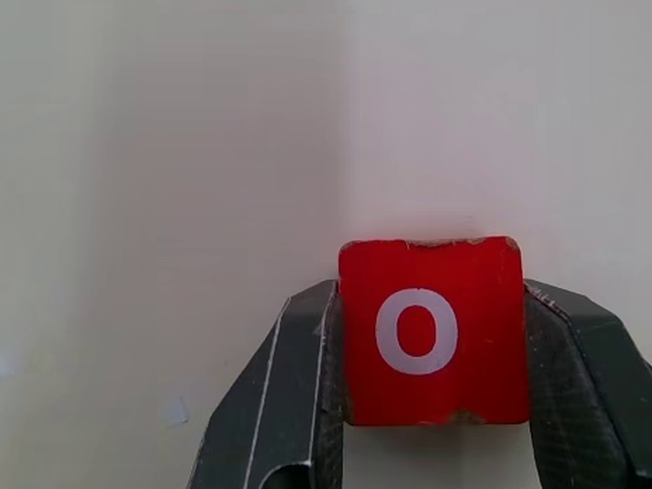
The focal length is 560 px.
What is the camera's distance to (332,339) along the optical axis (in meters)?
0.08

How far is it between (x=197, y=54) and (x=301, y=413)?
82 millimetres

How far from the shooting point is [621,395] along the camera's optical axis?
0.06 metres

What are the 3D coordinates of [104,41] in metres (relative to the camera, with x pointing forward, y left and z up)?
(0.117, 0.046, 0.042)

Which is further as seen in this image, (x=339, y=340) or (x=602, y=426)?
(x=339, y=340)

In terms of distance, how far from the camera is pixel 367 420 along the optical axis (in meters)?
0.09

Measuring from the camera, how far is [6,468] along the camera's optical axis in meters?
0.10

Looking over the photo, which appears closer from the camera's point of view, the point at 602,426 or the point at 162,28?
the point at 602,426

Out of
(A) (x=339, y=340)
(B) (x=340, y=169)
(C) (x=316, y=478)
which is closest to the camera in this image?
(C) (x=316, y=478)

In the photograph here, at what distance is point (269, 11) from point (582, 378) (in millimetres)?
93

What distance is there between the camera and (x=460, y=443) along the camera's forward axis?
0.319 ft

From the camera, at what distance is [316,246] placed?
0.11m

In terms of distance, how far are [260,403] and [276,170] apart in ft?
0.18

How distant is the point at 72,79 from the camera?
0.12m

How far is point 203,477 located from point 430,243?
0.05 meters

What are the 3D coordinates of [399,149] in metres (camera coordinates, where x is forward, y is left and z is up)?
(0.111, -0.015, 0.019)

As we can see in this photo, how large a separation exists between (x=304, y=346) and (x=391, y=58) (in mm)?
68

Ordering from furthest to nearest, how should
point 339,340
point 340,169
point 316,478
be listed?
1. point 340,169
2. point 339,340
3. point 316,478

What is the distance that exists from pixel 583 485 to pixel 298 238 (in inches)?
2.51

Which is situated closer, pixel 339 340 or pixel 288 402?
pixel 288 402

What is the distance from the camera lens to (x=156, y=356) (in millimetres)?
104

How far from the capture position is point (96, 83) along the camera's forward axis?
0.379 feet

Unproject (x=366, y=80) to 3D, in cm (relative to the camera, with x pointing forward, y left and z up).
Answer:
(11.4, -0.8, 3.4)
